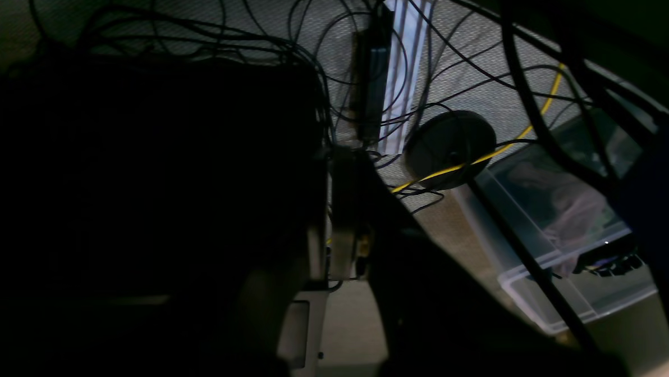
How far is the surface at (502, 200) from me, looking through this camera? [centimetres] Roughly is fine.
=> 73
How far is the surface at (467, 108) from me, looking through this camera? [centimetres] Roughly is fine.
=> 66
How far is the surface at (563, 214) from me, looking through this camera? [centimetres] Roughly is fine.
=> 65
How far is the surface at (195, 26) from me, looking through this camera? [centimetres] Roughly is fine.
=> 52
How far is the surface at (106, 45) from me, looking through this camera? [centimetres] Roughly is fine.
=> 53
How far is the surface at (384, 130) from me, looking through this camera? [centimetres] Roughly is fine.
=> 65
